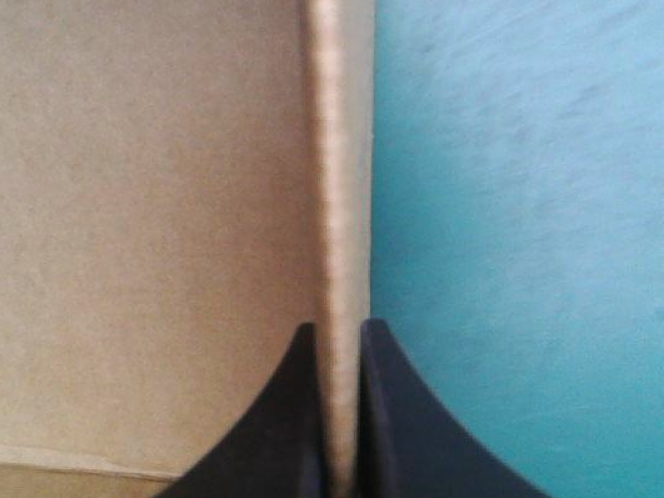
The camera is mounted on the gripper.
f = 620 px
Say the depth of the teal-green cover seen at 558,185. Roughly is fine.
20 cm
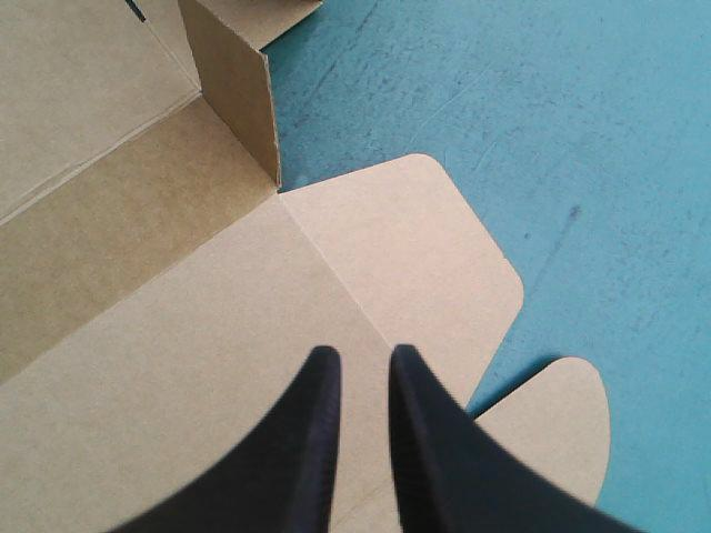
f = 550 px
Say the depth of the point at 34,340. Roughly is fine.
31 cm
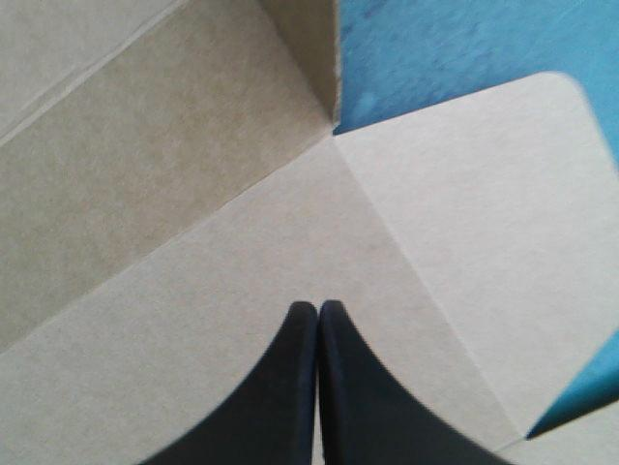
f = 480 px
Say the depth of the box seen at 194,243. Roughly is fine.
22 cm
